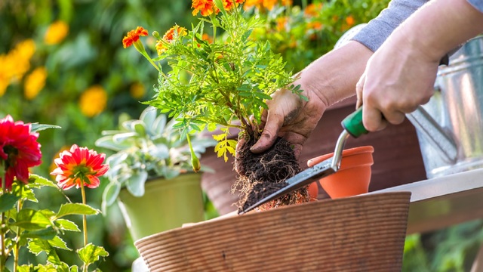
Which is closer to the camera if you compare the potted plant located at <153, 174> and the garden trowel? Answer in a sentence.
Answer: Depth-wise, of the potted plant located at <153, 174> and the garden trowel, the nearer is the garden trowel.
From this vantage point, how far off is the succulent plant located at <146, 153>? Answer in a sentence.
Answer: The z-distance from the camera to the succulent plant located at <146, 153> is 1.94 m.
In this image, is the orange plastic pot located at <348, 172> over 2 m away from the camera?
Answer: No.
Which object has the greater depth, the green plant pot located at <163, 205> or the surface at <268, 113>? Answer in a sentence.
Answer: Between the green plant pot located at <163, 205> and the surface at <268, 113>, the more distant from the lens is the green plant pot located at <163, 205>.
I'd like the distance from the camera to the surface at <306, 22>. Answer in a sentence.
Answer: The surface at <306, 22> appears at a camera distance of 1.86 m.
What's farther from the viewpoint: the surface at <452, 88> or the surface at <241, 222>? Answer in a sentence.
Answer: Of the surface at <452, 88> and the surface at <241, 222>, the one sitting further away is the surface at <452, 88>.
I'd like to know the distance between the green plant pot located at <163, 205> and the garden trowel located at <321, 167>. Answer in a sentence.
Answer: The 3D distance between the green plant pot located at <163, 205> and the garden trowel located at <321, 167> comes to 0.71 m.
